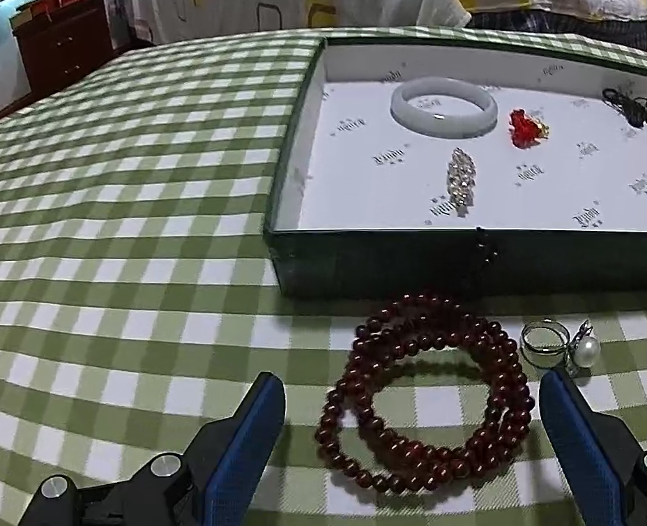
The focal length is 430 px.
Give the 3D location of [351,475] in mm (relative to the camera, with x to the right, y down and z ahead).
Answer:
(6, 60, 111)

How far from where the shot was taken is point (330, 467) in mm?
120

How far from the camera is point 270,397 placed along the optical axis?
0.11 m

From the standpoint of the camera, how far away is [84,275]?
18.6 centimetres

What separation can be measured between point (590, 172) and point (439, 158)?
9.1 cm

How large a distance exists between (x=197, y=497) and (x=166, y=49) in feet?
1.88

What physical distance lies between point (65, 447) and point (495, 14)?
68.9cm

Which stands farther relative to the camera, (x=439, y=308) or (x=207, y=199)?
(x=207, y=199)

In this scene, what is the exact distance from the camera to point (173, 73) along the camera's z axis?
356mm

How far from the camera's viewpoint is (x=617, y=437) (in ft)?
0.23

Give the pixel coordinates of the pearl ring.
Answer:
[561,346]

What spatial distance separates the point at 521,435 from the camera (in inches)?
4.35

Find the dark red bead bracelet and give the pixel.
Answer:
(429, 433)

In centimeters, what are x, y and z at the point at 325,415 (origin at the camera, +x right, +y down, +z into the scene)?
(0.0, 4.6, 12.4)

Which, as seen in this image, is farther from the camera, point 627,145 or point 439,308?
point 627,145

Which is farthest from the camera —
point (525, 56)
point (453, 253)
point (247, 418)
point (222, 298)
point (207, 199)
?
point (525, 56)

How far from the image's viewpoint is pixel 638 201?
0.19 meters

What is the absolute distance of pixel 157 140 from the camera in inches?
10.46

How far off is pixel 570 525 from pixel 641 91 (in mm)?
341
